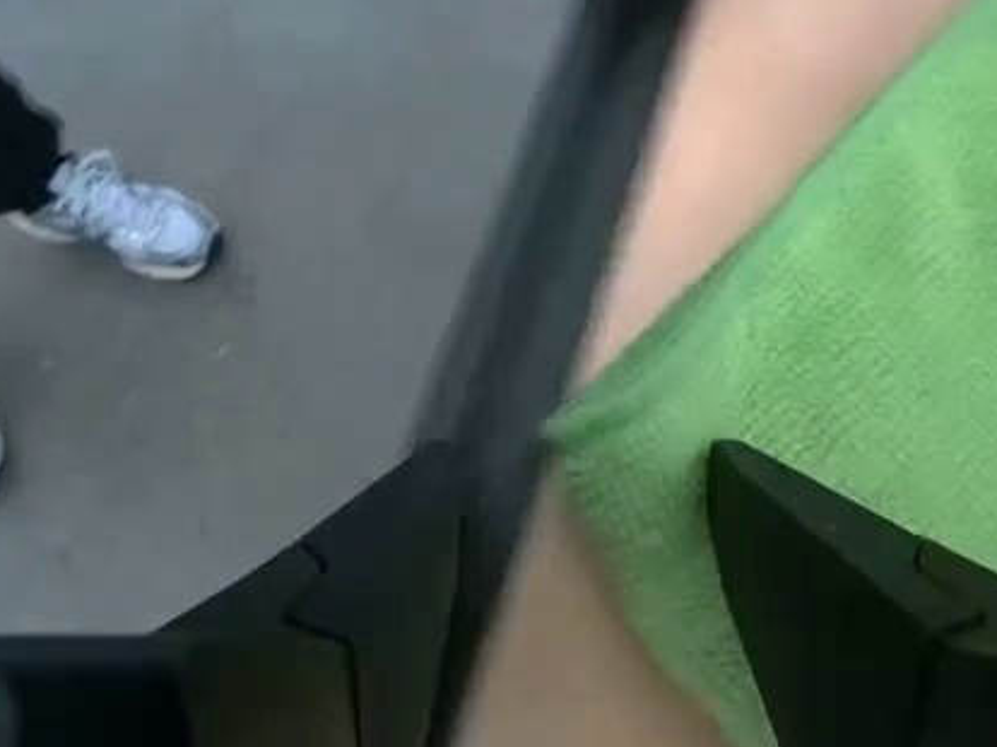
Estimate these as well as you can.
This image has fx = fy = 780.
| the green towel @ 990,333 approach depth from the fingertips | 0.8 in |
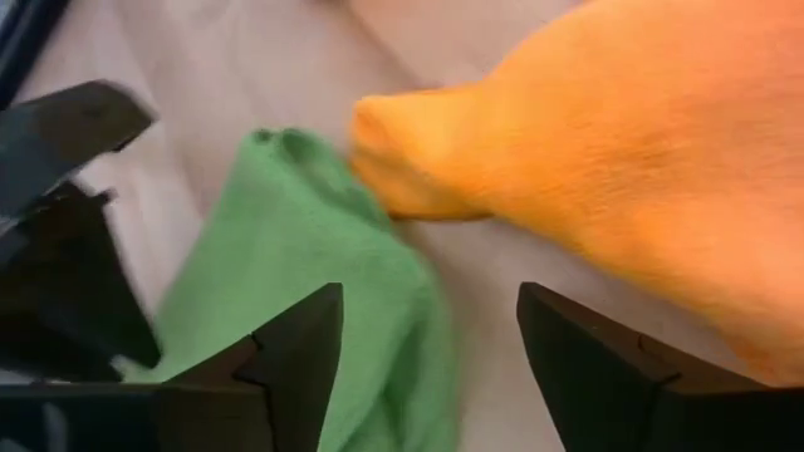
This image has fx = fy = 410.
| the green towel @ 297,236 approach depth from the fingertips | 3.2 in |
